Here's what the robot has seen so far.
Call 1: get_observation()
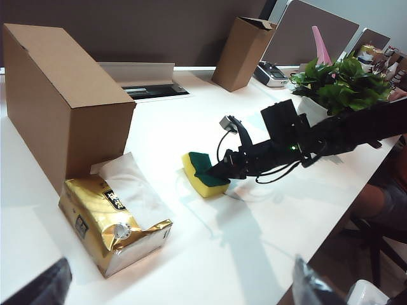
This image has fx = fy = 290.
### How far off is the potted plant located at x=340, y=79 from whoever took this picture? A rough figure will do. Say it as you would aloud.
eighty-six centimetres

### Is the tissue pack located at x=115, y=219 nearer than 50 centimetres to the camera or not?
yes

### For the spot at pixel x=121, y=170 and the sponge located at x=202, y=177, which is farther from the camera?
the sponge located at x=202, y=177

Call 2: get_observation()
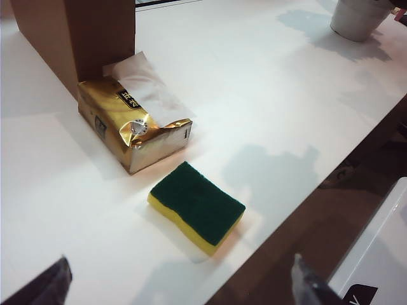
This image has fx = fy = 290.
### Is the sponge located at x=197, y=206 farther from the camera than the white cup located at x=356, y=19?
no

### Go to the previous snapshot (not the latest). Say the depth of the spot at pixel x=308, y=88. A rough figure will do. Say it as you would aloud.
ninety-three centimetres

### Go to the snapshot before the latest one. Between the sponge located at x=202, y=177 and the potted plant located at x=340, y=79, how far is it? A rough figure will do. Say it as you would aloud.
fifty-six centimetres

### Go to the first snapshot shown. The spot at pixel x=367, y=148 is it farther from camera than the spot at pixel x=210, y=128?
yes

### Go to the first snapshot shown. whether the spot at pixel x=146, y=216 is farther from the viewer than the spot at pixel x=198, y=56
no

